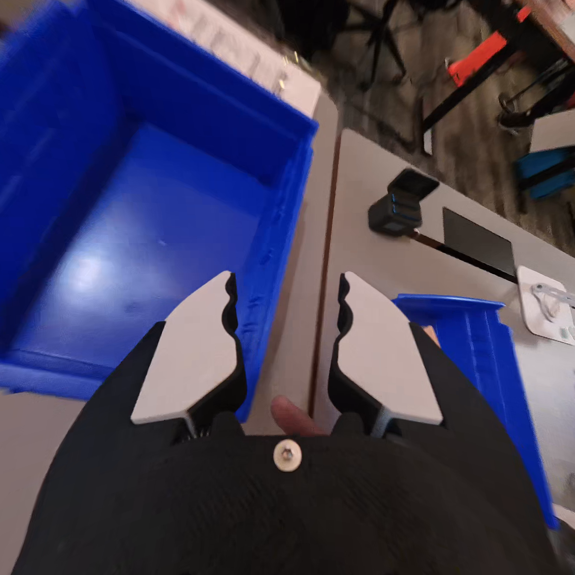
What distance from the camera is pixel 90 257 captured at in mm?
229

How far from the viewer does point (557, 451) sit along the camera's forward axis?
482 mm

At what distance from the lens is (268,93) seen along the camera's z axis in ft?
0.751

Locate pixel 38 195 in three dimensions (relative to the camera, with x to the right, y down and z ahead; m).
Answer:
(-0.207, -0.076, 0.200)

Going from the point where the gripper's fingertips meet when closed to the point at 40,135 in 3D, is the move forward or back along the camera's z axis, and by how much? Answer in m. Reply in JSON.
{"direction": "forward", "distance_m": 0.041}

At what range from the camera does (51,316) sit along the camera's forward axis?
0.209m

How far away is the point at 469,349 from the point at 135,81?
0.551 m

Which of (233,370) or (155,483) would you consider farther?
(233,370)

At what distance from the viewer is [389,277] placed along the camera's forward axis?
0.414 meters

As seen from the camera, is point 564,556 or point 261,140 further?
point 564,556

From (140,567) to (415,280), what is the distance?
0.478 meters

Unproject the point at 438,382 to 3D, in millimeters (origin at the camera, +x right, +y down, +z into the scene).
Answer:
(43, 27, 69)

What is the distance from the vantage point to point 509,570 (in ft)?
0.121

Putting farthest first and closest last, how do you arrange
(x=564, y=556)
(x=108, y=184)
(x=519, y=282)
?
(x=519, y=282) → (x=564, y=556) → (x=108, y=184)

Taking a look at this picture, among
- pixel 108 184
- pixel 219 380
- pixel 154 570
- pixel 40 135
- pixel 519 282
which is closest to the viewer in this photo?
pixel 154 570

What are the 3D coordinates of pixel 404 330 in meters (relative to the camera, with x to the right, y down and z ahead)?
(0.042, 0.015, 0.087)

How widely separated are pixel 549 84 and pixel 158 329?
213.89 inches

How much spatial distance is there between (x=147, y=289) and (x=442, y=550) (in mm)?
265

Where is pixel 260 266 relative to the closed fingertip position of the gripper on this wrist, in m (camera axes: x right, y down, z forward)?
(-0.027, -0.013, 0.093)

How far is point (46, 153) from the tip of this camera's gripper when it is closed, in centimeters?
22.6

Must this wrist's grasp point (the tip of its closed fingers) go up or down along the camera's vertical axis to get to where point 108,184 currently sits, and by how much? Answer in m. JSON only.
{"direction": "up", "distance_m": 0.099}

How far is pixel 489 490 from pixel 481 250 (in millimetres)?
651

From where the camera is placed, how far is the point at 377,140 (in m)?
1.616

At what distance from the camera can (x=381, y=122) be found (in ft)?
5.498

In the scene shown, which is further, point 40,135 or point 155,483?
point 40,135

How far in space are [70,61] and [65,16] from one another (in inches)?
1.02

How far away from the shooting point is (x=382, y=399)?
65 mm
